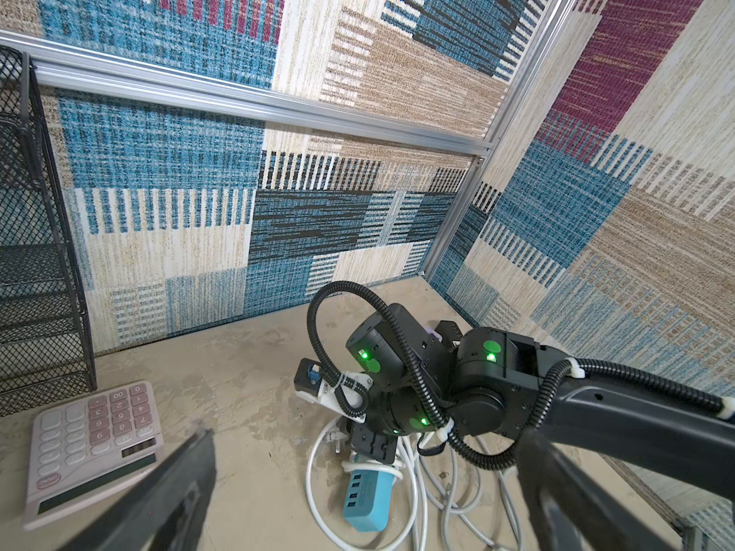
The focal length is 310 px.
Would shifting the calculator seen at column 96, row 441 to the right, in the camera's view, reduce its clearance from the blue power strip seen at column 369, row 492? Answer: yes
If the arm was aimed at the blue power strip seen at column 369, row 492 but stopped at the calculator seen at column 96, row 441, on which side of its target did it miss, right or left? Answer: left
